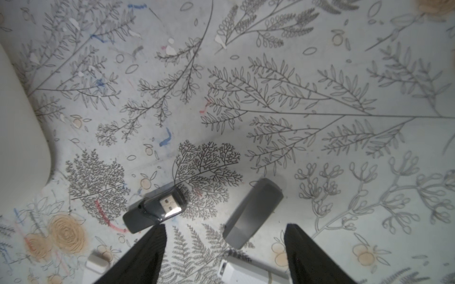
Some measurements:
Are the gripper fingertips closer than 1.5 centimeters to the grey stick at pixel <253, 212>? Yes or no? no
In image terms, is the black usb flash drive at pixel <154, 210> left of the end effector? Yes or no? yes
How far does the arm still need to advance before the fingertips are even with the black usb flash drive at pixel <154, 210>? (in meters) 0.024 meters from the fingertips.
